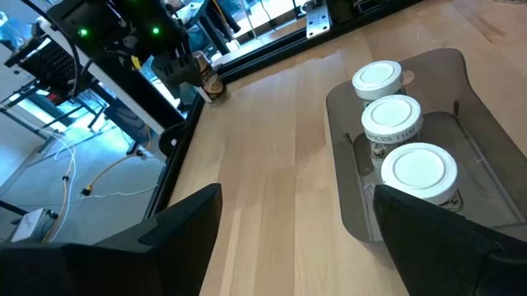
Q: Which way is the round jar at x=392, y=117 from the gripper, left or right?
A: right
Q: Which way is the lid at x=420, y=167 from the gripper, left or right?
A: right
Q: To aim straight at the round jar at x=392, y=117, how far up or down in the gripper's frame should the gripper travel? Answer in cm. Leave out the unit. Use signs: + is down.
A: -0.8
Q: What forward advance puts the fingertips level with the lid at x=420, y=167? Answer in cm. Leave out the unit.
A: 6.5
